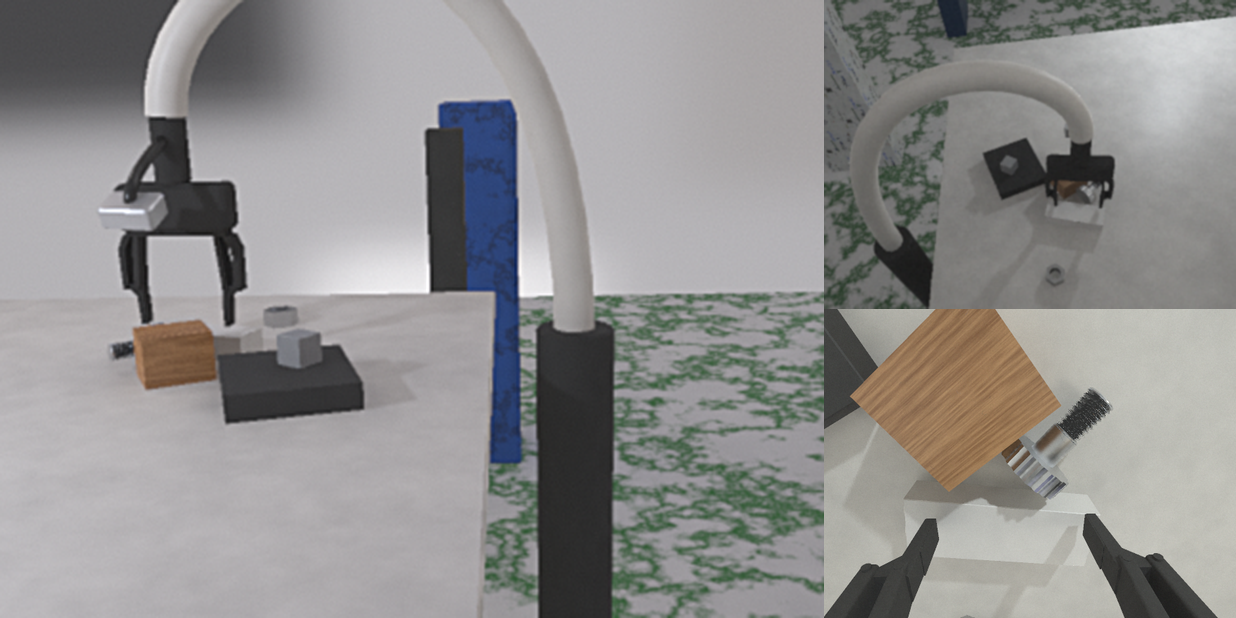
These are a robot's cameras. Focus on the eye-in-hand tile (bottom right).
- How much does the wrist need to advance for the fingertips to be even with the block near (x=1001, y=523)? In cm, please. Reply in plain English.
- Along the tool axis, the block near (x=1001, y=523) sits beyond the tool tip by 0.9 cm.
